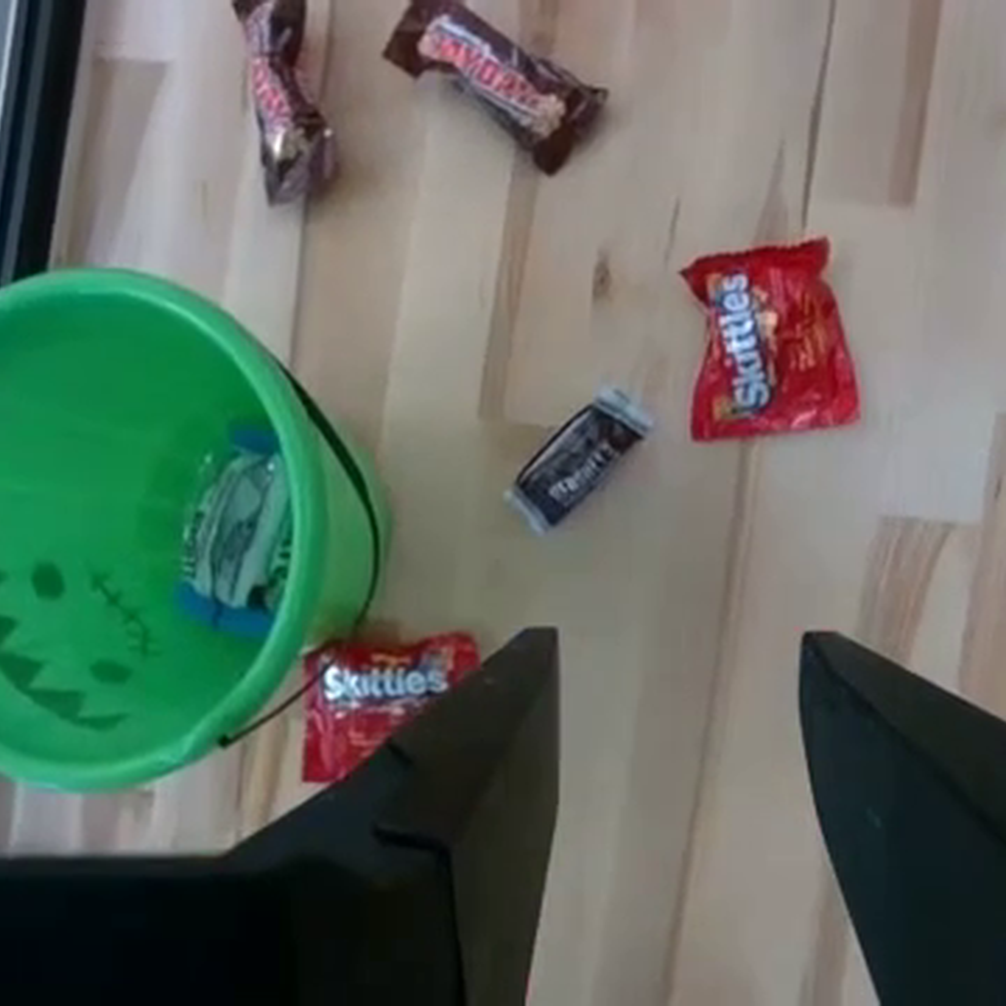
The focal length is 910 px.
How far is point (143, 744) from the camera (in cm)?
29.3
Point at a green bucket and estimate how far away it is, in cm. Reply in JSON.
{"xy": [85, 381], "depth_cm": 34.2}
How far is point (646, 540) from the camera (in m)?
0.39
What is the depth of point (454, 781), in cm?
6.8
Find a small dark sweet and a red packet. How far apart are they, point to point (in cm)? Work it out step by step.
Small dark sweet: pixel (546, 107), depth ~ 38.4 cm
Red packet: pixel (775, 375), depth ~ 37.5 cm
Offset across the image ~ 15.0 cm
Depth offset = 38.4 - 37.5 = 0.9 cm
Total distance = sqrt(offset across the image**2 + depth offset**2) = sqrt(15.0**2 + 0.9**2) = 15.0 cm
